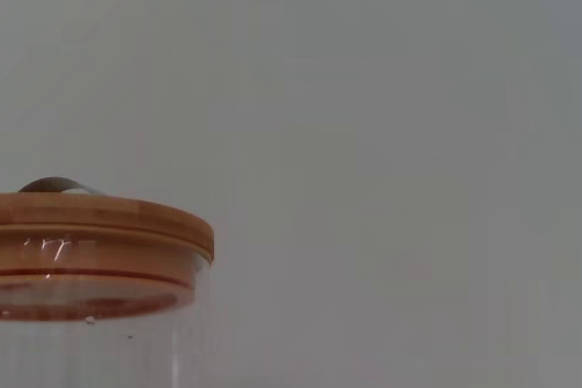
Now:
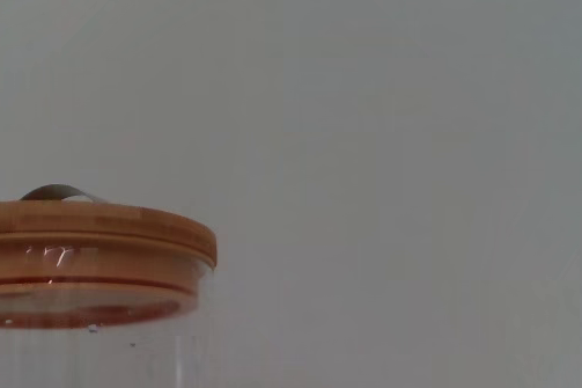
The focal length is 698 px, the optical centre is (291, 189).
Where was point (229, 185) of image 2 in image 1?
[227, 180]
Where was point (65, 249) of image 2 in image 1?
[63, 241]
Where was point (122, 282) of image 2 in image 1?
[119, 274]
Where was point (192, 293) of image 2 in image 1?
[189, 287]
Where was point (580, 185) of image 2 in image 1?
[576, 183]
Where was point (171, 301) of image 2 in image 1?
[169, 295]
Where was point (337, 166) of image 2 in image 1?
[334, 161]
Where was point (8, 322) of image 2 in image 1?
[5, 314]
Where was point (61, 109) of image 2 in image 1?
[60, 102]
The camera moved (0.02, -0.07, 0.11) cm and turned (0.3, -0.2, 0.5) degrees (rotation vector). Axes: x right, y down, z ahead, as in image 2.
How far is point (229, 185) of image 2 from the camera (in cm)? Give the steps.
Match in image 1: (227, 180)
Lens distortion: small
Corrected for the turn = (227, 180) rotated by (-0.3, 0.2, -0.5) degrees = (229, 184)
Disparity in y = 184 - 185 = -1 px, too small to triangulate
Estimated depth ≈ 47.3 cm
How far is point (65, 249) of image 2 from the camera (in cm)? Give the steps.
Match in image 1: (63, 241)
Lens distortion: small
Corrected for the turn = (63, 241) rotated by (-0.3, 0.2, -0.5) degrees = (66, 247)
Disparity in y = 247 - 249 = -2 px, too small to triangulate
Estimated depth ≈ 28.4 cm
